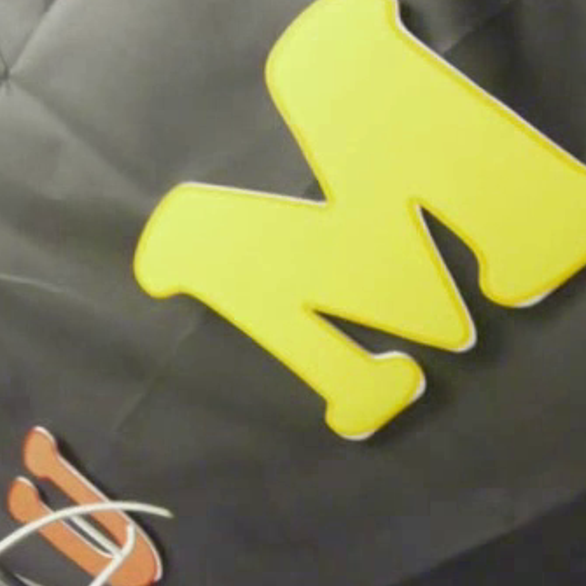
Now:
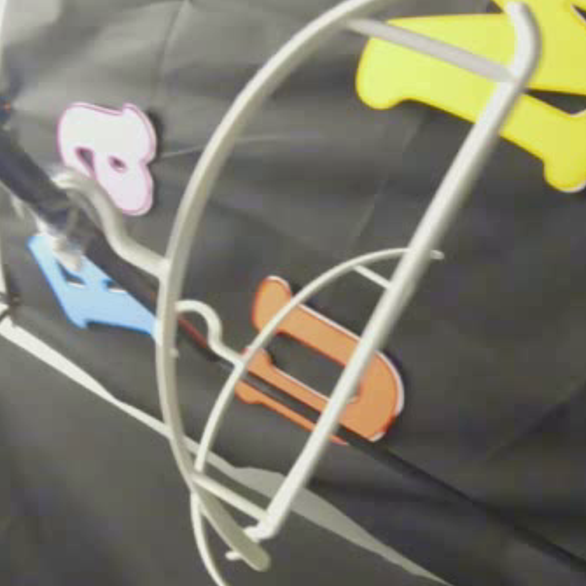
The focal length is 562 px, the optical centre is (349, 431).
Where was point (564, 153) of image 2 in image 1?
[352, 396]
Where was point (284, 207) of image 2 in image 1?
[55, 364]
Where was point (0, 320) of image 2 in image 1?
out of view
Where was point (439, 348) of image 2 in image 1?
[199, 540]
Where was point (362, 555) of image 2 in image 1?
out of view
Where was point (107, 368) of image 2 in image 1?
out of view
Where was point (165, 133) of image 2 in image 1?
out of view
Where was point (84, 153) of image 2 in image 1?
out of view
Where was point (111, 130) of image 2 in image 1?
out of view
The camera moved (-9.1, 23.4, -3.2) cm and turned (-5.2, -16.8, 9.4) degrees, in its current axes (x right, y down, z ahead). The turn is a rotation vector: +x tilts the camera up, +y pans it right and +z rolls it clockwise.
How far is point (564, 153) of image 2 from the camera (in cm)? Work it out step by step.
Match in image 1: (352, 396)
Lens distortion: too large to triangulate
Estimated depth ≈ 47.5 cm
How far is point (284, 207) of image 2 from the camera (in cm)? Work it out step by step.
Match in image 1: (55, 364)
Lens distortion: too large to triangulate
Estimated depth ≈ 68.3 cm
